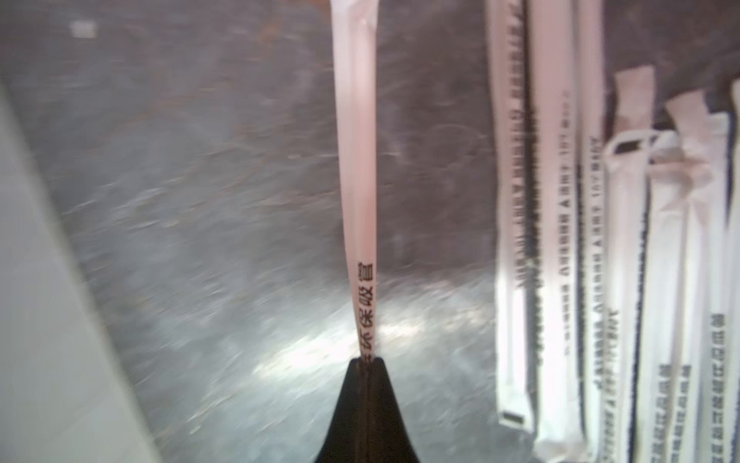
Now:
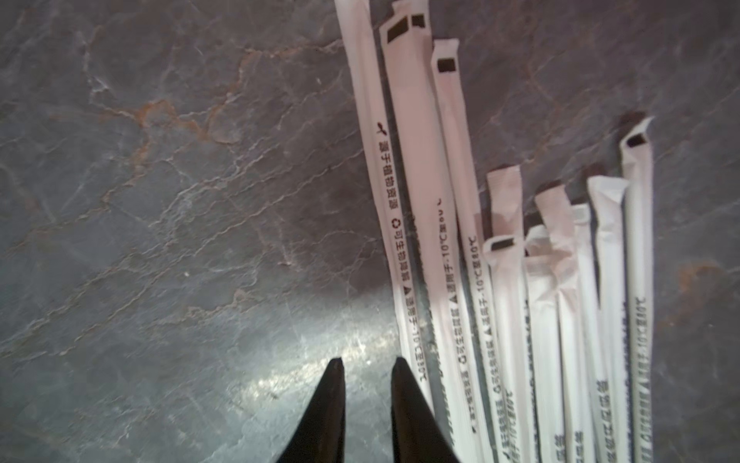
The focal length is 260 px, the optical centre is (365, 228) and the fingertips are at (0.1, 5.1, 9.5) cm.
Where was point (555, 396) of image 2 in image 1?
[667, 320]
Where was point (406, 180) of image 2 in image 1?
[530, 71]
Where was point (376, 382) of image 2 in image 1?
[467, 288]
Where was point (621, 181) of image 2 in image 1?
out of view
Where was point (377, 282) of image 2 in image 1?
[481, 183]
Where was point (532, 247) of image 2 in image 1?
[657, 157]
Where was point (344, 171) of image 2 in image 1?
[464, 61]
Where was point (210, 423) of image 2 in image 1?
[295, 312]
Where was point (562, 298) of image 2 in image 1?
[693, 209]
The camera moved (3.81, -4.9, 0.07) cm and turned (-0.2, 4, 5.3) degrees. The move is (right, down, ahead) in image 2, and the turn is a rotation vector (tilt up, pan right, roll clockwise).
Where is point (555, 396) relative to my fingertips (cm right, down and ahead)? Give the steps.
Match in image 1: (667, 320)
Lens distortion: small
With the camera's turn undone = (667, 320) rotated by (0.2, -4, -5.3) degrees = (634, 287)
Parallax in y = 287 − 396 = -109 px
Pixels from centre = 287 − 228 = 59 px
Depth = (focal length × move down − pixels from centre × move ahead) ÷ parallax = (260 × (-4.9) − 59 × 0.07) ÷ (-109) = (-1274 − 4.13) ÷ (-109) = -1278.13 ÷ (-109) = 11.7 cm
Right of the camera ≈ 8.6 cm
Down from the camera ≈ 7.1 cm
From the fingertips = (right, down, depth) − fingertips = (8.6, 7.1, 11.7) − (0.1, 5.1, 9.5) = (8.5, 2.0, 2.2) cm
Between the fingers? no
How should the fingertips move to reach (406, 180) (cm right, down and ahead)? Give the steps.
Match in image 1: (530, 71)
Lens distortion: small
With the camera's turn undone = (530, 71) rotated by (0.2, -4, -5.3) degrees = (492, 63)
Parallax in y = 63 − 180 = -117 px
Pixels from centre = 63 − 228 = -165 px
Depth = (focal length × move down − pixels from centre × move ahead) ÷ parallax = (260 × (-4.9) − (-165) × 0.07) ÷ (-117) = (-1274 − (-11.55)) ÷ (-117) = -1262.45 ÷ (-117) = 10.8 cm
Right of the camera ≈ 1.7 cm
Down from the camera ≈ -1.8 cm
From the fingertips = (right, down, depth) − fingertips = (1.7, -1.8, 10.8) − (0.1, 5.1, 9.5) = (1.6, -6.9, 1.3) cm
Between the fingers? no
